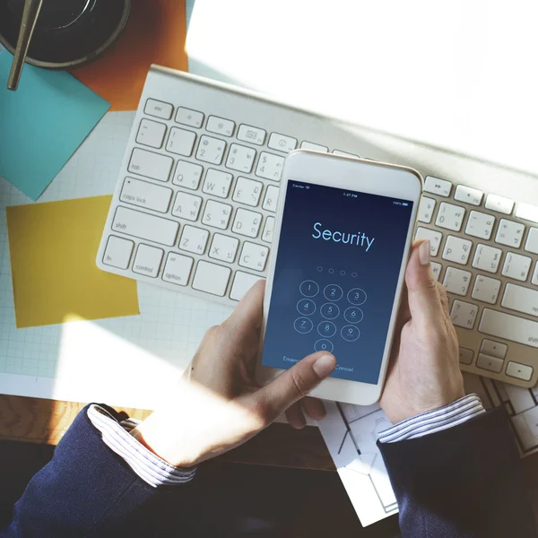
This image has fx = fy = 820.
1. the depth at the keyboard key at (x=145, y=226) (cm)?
47.6
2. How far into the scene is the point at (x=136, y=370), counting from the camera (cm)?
48.9
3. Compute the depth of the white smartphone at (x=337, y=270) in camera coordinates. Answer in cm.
44.0
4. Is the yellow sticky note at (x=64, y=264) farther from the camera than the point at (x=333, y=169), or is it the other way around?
yellow sticky note at (x=64, y=264)
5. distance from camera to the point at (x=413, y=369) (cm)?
45.5
